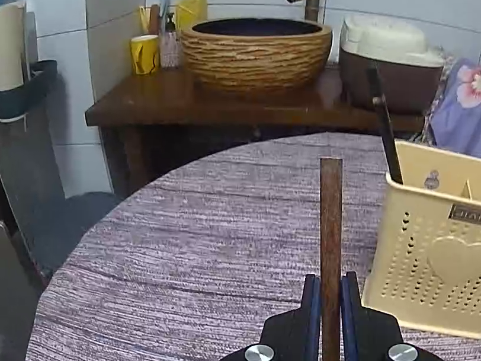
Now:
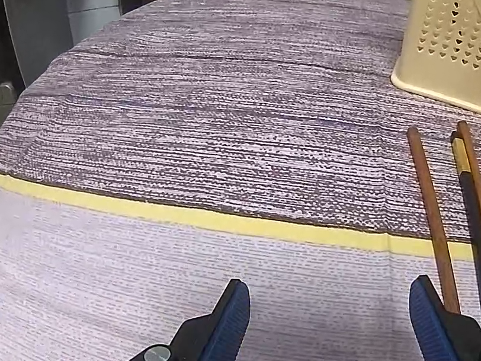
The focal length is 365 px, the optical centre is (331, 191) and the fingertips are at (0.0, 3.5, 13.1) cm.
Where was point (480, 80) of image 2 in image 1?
[435, 312]
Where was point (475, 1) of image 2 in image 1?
[430, 264]
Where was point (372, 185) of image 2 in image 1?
out of view
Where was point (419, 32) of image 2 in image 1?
[382, 283]
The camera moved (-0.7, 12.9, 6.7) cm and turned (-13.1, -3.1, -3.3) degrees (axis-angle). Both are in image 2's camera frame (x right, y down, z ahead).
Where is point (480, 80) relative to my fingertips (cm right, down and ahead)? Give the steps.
In image 1: (435, 312)
Lens distortion: too large to triangulate
Depth ~ 25.6 cm
Right of the camera ~ 11.5 cm
Down from the camera ~ -8.6 cm
Offset = (right, down, depth) - fingertips = (11.5, -8.6, 25.6) - (0.0, 3.5, 13.1) = (11.5, -12.1, 12.5) cm
Would closing now pinch that exact spot? no
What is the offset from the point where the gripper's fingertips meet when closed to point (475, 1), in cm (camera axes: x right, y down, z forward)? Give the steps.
In image 1: (430, 264)
Lens distortion: too large to triangulate
Depth ~ 21.1 cm
Right of the camera ~ 9.9 cm
Down from the camera ~ -13.0 cm
Offset = (right, down, depth) - fingertips = (9.9, -13.0, 21.1) - (0.0, 3.5, 13.1) = (9.9, -16.5, 8.0) cm
Would closing now pinch that exact spot? no
